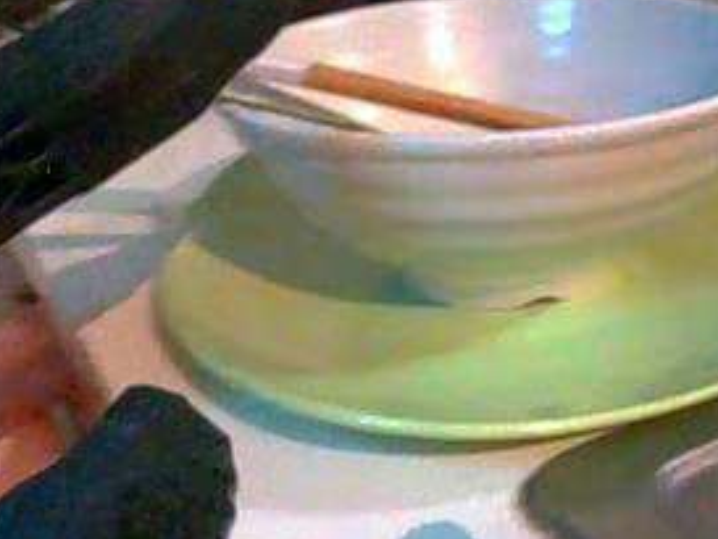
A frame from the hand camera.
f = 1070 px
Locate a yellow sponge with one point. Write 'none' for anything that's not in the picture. none
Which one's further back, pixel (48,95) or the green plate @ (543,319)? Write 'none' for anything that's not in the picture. The green plate @ (543,319)
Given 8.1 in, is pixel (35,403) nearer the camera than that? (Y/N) N
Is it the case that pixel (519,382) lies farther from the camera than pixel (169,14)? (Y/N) Y
